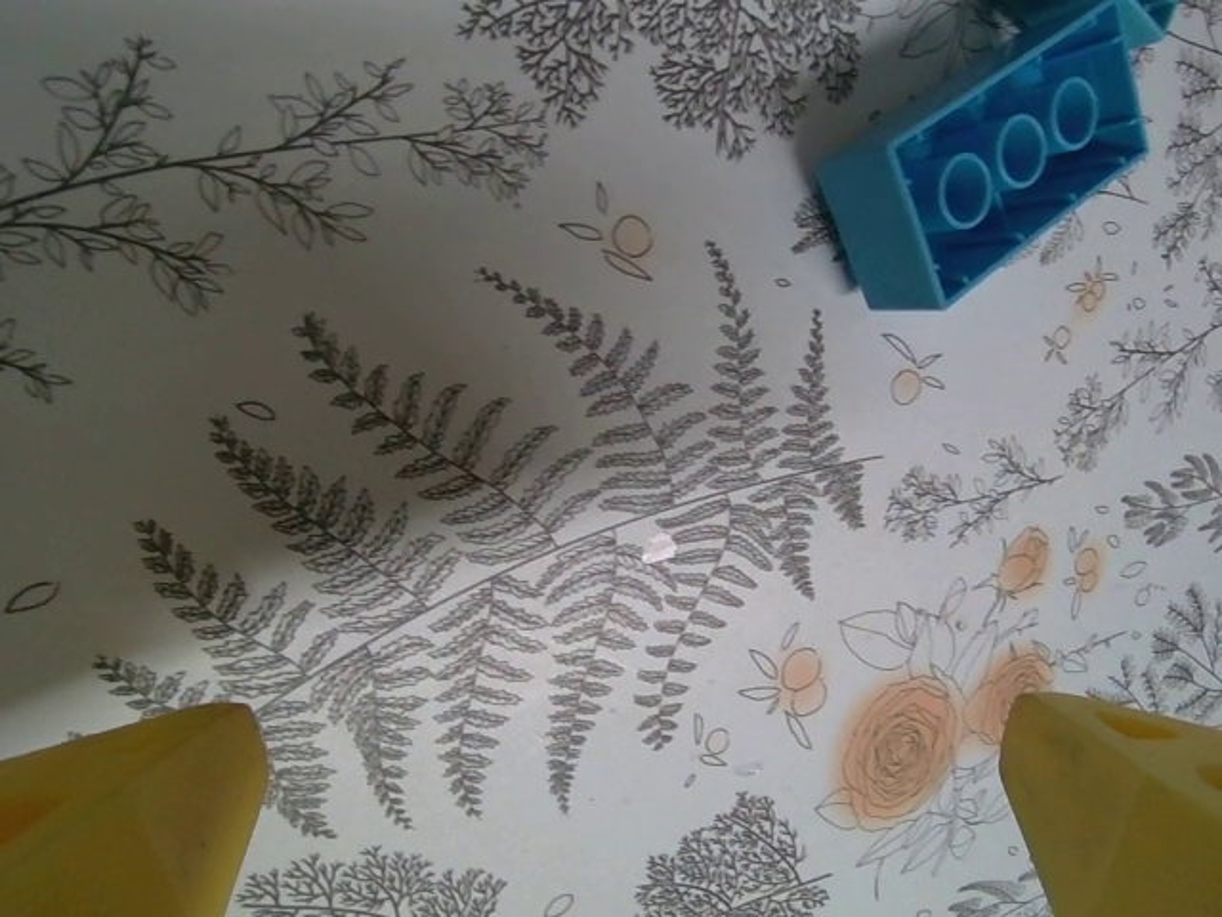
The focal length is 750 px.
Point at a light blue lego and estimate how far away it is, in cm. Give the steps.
Pixel: (965, 172)
Edge pixels: (849, 253), (1133, 77)
Span in the image = sqrt((1133 - 849)^2 + (253 - 77)^2) = 334 px
Actual span ≈ 6.6 cm
Distance = focal length * actual span / span in the image = 750 * 6.6 / 334 = 14.8 cm
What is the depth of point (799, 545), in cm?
15.9
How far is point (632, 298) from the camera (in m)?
0.133
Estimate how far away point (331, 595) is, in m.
0.120
